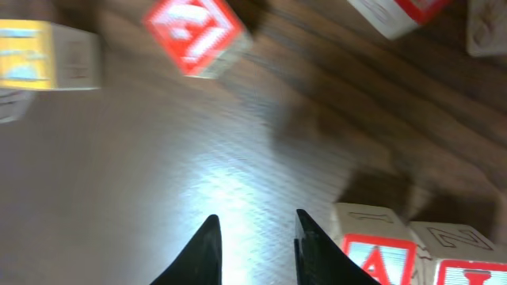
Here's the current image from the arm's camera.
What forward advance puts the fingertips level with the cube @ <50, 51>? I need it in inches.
2 inches
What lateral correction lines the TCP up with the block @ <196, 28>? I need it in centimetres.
Left: 2 centimetres
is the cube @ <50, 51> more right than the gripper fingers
No
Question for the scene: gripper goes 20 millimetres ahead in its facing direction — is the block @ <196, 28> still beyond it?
Yes
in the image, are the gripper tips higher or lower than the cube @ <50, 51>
Lower
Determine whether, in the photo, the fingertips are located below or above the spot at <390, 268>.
Above
